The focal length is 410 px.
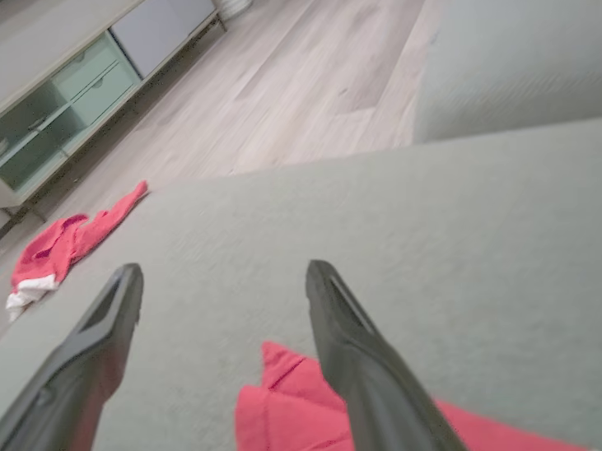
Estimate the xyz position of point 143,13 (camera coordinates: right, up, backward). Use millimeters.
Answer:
(-898, 1231, -2247)

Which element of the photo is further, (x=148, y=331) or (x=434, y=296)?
(x=148, y=331)

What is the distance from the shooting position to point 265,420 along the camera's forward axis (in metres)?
0.196

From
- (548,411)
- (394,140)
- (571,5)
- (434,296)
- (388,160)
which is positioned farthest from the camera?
(394,140)

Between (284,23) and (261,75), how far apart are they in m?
0.647

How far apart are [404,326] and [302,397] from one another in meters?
0.076

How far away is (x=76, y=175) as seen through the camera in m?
2.069

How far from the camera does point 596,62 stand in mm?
432

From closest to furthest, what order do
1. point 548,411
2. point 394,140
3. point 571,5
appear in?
point 548,411 < point 571,5 < point 394,140

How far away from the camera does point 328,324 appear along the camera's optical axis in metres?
0.090

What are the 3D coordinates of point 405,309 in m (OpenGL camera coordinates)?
(0.060, -0.050, -0.251)

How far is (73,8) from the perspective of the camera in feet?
7.334

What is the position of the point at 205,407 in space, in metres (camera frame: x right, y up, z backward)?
(-0.061, -0.119, -0.253)

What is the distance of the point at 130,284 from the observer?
9.3 centimetres

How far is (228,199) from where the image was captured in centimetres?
45.2

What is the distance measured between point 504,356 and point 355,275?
99mm

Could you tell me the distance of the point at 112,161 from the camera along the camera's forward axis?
1.956 meters

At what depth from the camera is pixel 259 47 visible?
223.8 cm

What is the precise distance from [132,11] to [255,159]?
1528mm

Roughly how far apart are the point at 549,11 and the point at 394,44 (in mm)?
1084

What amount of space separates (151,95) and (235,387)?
2676 mm

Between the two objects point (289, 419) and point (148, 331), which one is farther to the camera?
point (148, 331)

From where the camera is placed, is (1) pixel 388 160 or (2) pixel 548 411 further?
(1) pixel 388 160
